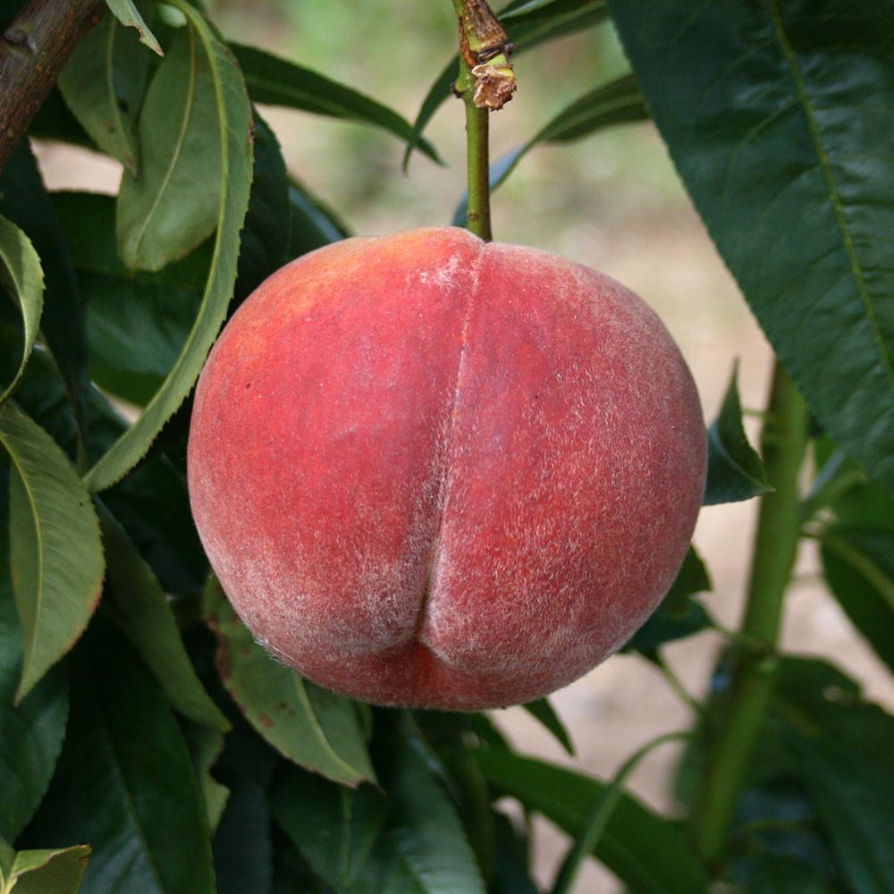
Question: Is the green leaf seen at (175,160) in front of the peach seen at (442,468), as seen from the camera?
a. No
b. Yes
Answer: a. No

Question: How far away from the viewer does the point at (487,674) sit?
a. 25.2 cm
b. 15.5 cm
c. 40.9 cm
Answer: a. 25.2 cm

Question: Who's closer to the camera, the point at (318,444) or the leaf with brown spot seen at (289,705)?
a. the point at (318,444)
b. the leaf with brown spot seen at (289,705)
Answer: a. the point at (318,444)

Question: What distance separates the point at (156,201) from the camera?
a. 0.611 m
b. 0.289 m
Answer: b. 0.289 m

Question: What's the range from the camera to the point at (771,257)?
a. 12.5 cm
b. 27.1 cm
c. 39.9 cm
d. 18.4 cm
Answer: b. 27.1 cm

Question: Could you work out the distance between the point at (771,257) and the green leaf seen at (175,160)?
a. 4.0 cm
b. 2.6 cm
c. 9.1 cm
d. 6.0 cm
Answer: c. 9.1 cm

